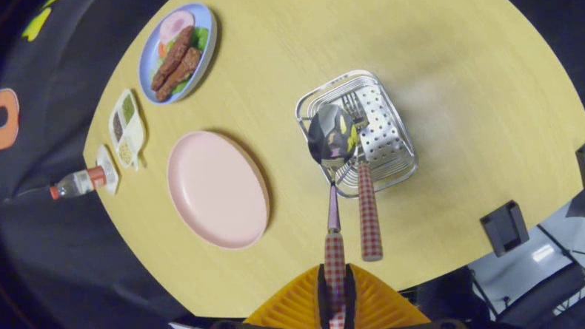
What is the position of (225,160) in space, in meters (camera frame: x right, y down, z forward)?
(-0.103, -0.006, 0.353)

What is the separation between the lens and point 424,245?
0.258 m

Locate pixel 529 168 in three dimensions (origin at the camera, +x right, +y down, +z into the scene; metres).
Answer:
(0.293, 0.008, 0.187)

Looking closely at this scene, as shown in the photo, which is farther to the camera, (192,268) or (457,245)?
(192,268)

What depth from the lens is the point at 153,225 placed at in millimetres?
493

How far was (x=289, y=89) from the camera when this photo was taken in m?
0.300

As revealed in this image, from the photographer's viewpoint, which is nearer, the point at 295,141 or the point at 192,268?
the point at 295,141

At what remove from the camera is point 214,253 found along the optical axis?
16.34 inches

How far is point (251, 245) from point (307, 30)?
35.6 cm

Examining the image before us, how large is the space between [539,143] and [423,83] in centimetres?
18.7

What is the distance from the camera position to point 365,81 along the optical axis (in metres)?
0.256

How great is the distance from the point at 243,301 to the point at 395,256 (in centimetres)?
34.2

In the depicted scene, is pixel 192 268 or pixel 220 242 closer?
pixel 220 242

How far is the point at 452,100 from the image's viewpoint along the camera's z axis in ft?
0.729

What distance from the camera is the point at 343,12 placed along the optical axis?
0.812 ft

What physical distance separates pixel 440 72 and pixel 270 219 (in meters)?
0.325

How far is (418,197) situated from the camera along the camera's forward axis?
0.256 m

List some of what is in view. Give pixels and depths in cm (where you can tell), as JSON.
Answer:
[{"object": "pink plate", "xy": [218, 188], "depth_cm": 37.3}, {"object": "spoon", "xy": [333, 187]}, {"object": "fork", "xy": [369, 205]}, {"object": "wire cutlery holder", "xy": [382, 113]}, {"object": "round wooden table", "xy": [456, 39], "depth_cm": 20.1}, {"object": "sauce bottle", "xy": [80, 182]}]
